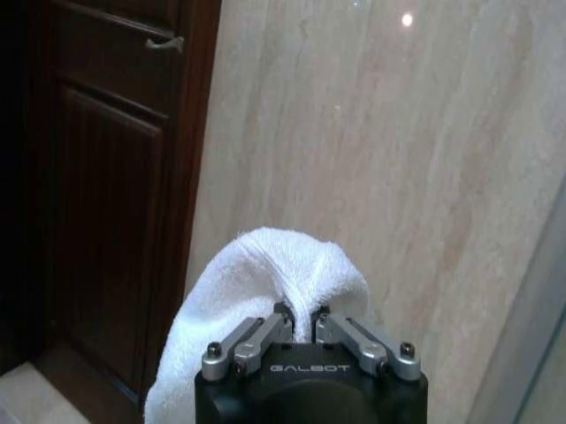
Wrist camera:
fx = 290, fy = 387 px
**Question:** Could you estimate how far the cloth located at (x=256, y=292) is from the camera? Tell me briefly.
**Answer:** 22.5 centimeters, roughly.

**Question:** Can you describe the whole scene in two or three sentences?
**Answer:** A black and grey gripper at the bottom of the view pinches a white towel. Behind it is a shiny beige wall with a streaky, marble-like pattern. On the left is a dark brown wooden door with a metal handle, and a bit of light floor tile shows in the lower left corner.

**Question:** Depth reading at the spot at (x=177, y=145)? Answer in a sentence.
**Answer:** It's about 54.3 centimeters away.

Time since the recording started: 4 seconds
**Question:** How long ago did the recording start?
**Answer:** 4 seconds ago

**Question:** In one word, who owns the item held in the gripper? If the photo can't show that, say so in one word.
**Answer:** Unknown

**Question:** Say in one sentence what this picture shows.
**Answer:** A robot gripper is holding a white towel in front of a beige stone wall, next to a dark wooden door.

